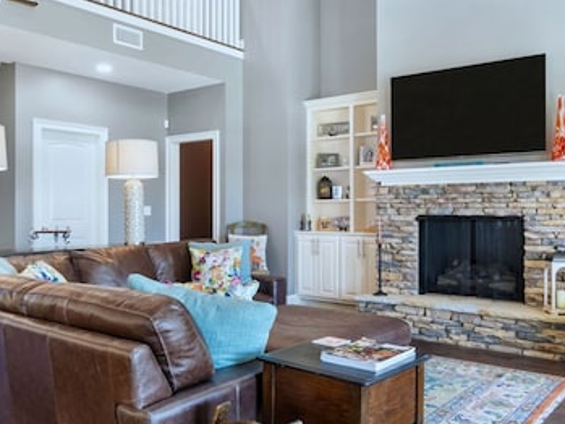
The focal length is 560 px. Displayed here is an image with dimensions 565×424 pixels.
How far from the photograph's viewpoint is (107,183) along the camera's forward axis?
23.2 ft

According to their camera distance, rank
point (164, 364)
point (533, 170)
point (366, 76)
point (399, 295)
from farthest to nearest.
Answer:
point (366, 76)
point (399, 295)
point (533, 170)
point (164, 364)

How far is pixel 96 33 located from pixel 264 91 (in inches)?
85.8

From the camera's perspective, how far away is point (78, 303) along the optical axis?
207 centimetres

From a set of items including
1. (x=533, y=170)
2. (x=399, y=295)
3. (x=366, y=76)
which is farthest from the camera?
(x=366, y=76)

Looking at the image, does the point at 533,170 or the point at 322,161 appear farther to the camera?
the point at 322,161

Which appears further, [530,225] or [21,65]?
[21,65]

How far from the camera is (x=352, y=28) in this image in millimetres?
6916

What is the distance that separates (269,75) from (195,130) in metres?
1.27

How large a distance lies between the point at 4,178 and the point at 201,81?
2.52 metres

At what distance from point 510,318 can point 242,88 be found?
4.31 metres

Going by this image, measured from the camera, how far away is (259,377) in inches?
81.0

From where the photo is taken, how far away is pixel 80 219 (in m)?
6.91

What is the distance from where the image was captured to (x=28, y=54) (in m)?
5.72

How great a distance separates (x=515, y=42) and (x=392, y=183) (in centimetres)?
179

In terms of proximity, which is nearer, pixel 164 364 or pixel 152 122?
pixel 164 364

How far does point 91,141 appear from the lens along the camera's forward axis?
700 cm

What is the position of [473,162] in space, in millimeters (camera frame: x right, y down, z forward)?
(1827, -474, 5208)

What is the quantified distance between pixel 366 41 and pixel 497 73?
7.06 ft

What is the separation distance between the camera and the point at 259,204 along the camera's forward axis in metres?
7.04

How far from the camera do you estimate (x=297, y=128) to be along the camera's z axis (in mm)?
6847

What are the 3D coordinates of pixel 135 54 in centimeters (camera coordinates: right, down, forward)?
(-154, -167, 588)

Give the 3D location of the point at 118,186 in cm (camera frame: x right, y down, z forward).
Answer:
(-208, -33, 719)
